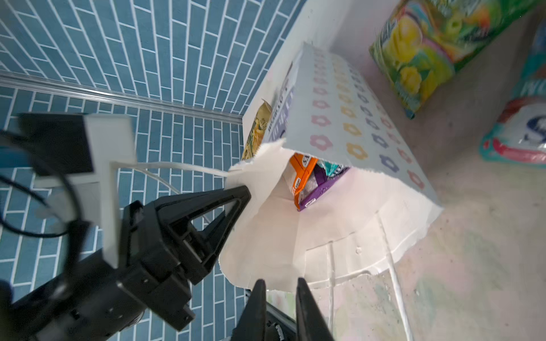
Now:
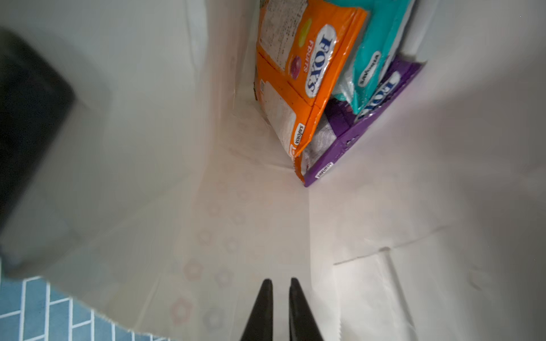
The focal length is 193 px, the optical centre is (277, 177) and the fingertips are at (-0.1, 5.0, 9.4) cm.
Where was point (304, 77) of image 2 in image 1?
[301, 156]
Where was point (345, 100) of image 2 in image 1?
[323, 167]
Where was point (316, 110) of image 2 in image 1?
[307, 173]
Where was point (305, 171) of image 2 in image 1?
[299, 202]
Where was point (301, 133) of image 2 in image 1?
[299, 182]
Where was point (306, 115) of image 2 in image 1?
[301, 174]
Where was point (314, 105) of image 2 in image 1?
[306, 170]
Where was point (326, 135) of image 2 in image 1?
[313, 183]
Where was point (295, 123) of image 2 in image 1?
[296, 177]
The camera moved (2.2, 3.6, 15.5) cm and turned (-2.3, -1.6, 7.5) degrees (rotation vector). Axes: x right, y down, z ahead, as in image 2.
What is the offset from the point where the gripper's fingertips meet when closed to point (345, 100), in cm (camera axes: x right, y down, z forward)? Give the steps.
In image 1: (323, 167)
Lens distortion: small, but non-square pixels can throw off triangulation
Depth by eye ≈ 16.9 cm
Right of the camera ≈ 6.0 cm
Down from the camera ≈ -6.4 cm
From the fingertips = (right, down, depth) − fingertips = (6.0, -6.4, 16.9) − (-0.1, 5.0, 9.4) = (6.1, -11.4, 7.5) cm
If I closed now, would that point be between the fingertips? no
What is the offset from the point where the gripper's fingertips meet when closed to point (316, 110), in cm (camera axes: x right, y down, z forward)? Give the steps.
In image 1: (307, 173)
Lens distortion: small, but non-square pixels can throw off triangulation
Depth by eye ≈ 15.3 cm
Right of the camera ≈ 3.1 cm
Down from the camera ≈ -5.0 cm
From the fingertips = (right, down, depth) − fingertips = (3.1, -5.0, 15.3) − (-0.1, 5.0, 9.4) = (3.2, -10.0, 5.9) cm
If I closed now, would that point be between the fingertips? no
